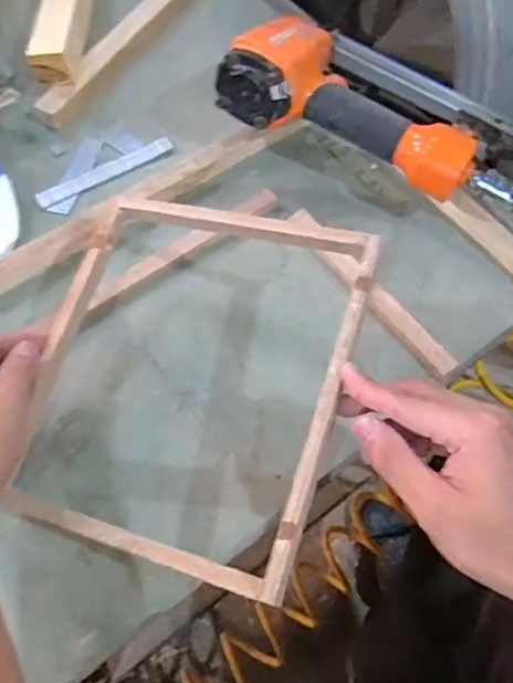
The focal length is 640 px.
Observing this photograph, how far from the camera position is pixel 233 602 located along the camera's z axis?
0.801m

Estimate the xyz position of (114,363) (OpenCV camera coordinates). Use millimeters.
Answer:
(-97, 15, 446)

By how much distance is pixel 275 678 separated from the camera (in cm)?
77.5

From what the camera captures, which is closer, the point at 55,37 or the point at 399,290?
the point at 399,290

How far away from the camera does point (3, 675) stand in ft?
0.942

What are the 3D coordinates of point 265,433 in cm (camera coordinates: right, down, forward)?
(0.7, 6.1, 42.1)

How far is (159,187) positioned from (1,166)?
12.9 cm

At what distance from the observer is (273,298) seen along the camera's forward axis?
18.49 inches

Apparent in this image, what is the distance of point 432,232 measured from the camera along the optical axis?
50.0 cm

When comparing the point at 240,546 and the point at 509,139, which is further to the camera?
the point at 509,139

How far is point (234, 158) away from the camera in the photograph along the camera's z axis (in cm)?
51.6

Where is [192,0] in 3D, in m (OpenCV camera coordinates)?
(-0.062, -0.342, 0.637)

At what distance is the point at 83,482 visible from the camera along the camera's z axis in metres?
0.410

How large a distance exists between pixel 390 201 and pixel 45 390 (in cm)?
30.1

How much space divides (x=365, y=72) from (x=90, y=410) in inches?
14.45

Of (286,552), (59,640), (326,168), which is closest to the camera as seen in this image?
(286,552)

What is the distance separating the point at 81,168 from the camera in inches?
20.38

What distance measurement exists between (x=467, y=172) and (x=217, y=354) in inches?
8.87

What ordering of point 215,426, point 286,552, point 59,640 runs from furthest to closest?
point 215,426 → point 59,640 → point 286,552

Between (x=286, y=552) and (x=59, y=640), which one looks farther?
(x=59, y=640)

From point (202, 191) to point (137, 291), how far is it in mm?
112

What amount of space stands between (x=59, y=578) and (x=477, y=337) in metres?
0.318

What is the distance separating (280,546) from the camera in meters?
0.320
